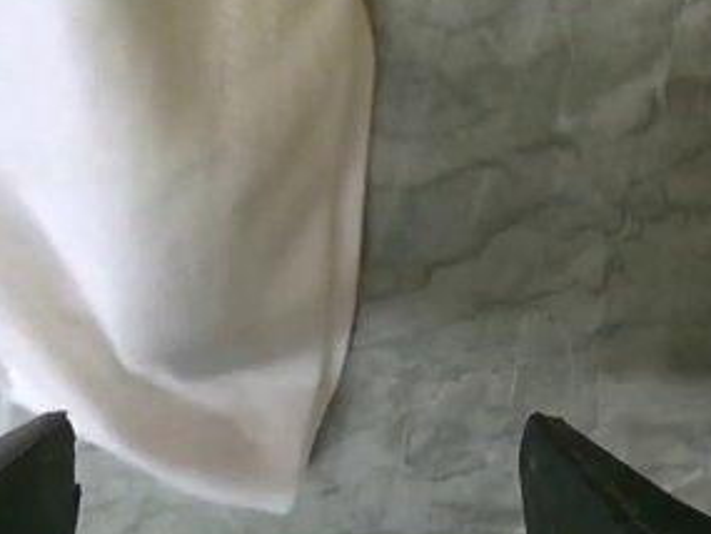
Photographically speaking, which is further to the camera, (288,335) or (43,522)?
(288,335)

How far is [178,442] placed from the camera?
0.17 metres

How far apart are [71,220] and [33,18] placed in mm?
33

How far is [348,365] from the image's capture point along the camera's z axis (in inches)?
6.80

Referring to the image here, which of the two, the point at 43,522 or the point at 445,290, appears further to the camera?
the point at 445,290

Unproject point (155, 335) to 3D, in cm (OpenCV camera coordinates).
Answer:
(-3.2, 1.1, 15.8)

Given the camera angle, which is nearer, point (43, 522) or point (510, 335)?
point (43, 522)

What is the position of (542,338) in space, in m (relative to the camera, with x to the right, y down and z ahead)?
(0.031, 0.012, 0.165)

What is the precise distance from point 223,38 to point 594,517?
0.08m

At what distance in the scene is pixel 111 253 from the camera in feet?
0.50

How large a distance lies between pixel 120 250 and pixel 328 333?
3.9cm

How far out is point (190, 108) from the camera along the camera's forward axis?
0.14 m

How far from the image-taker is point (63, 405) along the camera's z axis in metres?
0.17

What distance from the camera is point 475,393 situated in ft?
0.56

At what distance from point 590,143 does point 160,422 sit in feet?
0.28

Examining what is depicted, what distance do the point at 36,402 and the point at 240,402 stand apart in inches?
1.49

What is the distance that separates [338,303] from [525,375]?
0.113 ft

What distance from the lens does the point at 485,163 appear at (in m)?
0.16

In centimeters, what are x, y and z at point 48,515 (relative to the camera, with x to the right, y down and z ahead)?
(-4.2, 3.4, 13.2)

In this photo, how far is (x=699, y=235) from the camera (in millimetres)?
154

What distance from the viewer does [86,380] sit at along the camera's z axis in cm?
16.5
